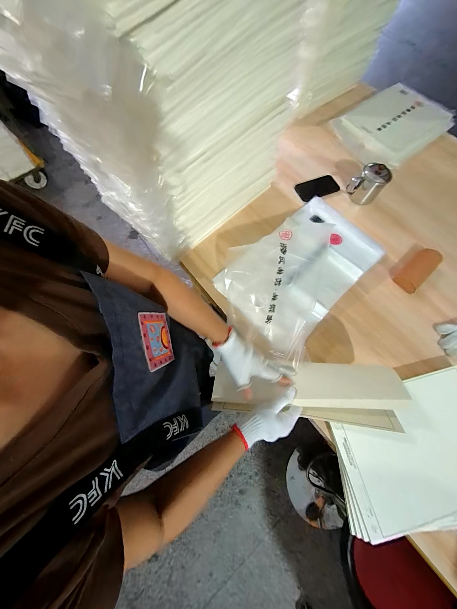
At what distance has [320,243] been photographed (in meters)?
0.63

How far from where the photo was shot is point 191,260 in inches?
25.39

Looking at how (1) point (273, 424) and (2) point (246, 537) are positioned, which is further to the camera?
(2) point (246, 537)

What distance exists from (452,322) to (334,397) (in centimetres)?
46.1

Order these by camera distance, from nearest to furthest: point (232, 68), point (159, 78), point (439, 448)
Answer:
point (159, 78) < point (232, 68) < point (439, 448)

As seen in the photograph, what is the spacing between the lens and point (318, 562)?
3.211 feet

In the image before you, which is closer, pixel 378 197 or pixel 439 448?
pixel 439 448

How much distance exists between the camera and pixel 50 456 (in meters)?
0.16

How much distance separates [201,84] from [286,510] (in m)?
1.61

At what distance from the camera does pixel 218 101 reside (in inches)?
13.76

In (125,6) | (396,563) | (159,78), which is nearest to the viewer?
(125,6)

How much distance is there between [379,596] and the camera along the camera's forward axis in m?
0.60

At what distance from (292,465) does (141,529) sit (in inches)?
45.11

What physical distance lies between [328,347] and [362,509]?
333 millimetres

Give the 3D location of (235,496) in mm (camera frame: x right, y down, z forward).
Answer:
(35, 1000, 1107)

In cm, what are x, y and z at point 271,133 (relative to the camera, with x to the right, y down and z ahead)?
(10.7, -42.8, 53.1)

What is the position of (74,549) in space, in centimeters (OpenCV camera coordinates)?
(-11.9, 18.8, 16.4)

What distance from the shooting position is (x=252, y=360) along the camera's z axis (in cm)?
41.6

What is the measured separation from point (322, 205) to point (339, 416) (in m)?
0.63

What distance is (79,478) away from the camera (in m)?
0.18

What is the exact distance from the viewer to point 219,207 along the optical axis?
1.999 feet

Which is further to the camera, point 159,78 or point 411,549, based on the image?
point 411,549

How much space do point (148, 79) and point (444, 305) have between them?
2.758 ft
